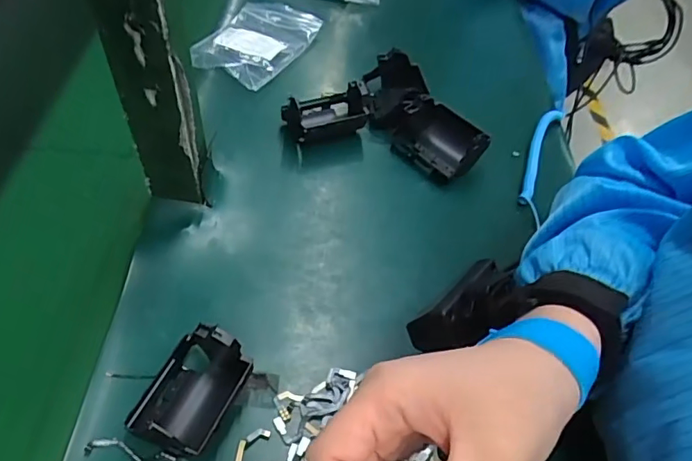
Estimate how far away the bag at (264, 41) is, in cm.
55.3
